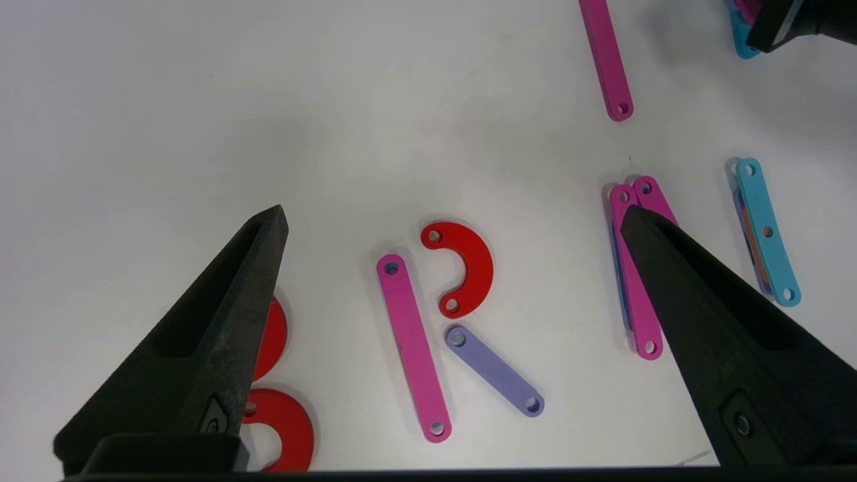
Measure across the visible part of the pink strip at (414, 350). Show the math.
True size: about 13.2 cm
Endpoints: (387, 255), (440, 441)
Apparent size = sqrt((440 - 387)^2 + (441 - 255)^2) = 193 px
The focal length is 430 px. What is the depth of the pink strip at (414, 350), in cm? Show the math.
Distance from the camera = focal length * true size / apparent size = 430 * 13.2 / 193 = 29.4 cm
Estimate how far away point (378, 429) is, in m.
0.30
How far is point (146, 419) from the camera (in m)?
0.06
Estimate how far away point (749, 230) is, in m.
0.34
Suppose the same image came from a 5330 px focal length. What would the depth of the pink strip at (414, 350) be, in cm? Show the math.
Distance from the camera = focal length * true size / apparent size = 5330 * 13.2 / 193 = 364.5 cm
